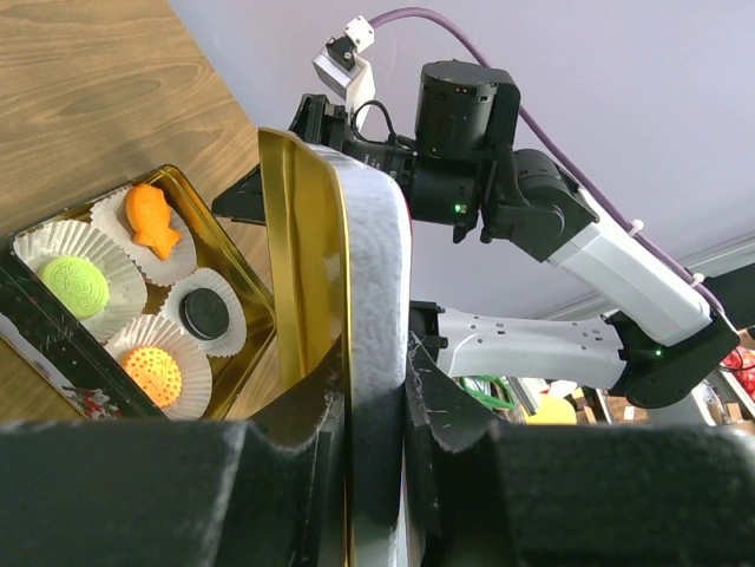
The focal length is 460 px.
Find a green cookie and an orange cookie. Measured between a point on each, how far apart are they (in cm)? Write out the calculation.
Green cookie: pixel (72, 278), depth: about 30.1 cm
Orange cookie: pixel (150, 366), depth: about 32.2 cm
Gap across the image: about 7.4 cm
Depth gap = 32.2 - 30.1 = 2.1 cm
Straight-line distance = sqrt(gap across the image^2 + depth gap^2) = sqrt(7.4^2 + 2.1^2) = 7.7 cm
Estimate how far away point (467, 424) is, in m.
0.08
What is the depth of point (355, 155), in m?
0.35
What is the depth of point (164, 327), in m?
0.34
